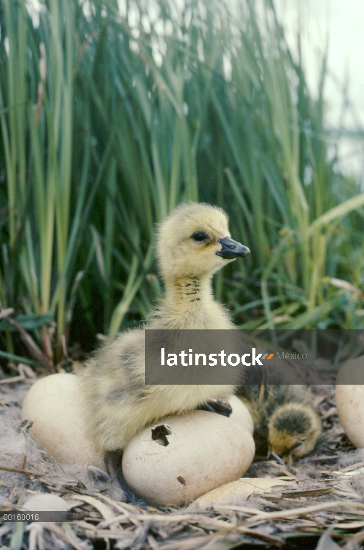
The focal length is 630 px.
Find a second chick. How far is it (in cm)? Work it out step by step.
Position in the image: (282, 420)
Opposite edges: (255, 385), (308, 453)
Apparent span = √((308 − 255)² + (453 − 385)²) = 86 px
Physical span ≈ 6.2 cm
Depth = focal length × physical span ÷ apparent span = 630 × 6.2 ÷ 86 = 45.4 cm
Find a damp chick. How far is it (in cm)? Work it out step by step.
Position in the image: (176, 310)
Opposite edges: (107, 451), (218, 208)
Apparent span = √((218 − 107)² + (451 − 208)²) = 267 px
Physical span ≈ 17.3 cm
Depth = focal length × physical span ÷ apparent span = 630 × 17.3 ÷ 267 = 40.8 cm
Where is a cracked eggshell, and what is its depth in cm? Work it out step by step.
Position in the image: (187, 457)
Opposite edges: (124, 475), (252, 437)
Apparent span = √((252 − 124)² + (475 − 437)²) = 134 px
Physical span ≈ 8.0 cm
Depth = focal length × physical span ÷ apparent span = 630 × 8.0 ÷ 134 = 37.6 cm
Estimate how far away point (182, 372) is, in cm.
39.6
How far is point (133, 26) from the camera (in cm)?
51.9
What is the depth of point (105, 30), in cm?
51.1
